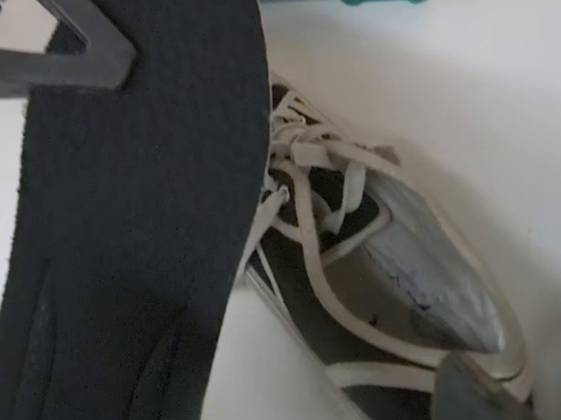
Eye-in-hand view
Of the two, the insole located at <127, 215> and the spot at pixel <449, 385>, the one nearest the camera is the spot at pixel <449, 385>.
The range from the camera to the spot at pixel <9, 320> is one hundred forty-six millimetres.
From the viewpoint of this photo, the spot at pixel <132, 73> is one hundred forty-one millimetres away.
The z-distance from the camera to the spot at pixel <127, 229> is one hundred forty-five millimetres.
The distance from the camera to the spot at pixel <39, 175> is one hundred forty millimetres.
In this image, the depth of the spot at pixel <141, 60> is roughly one hundred forty-one millimetres.
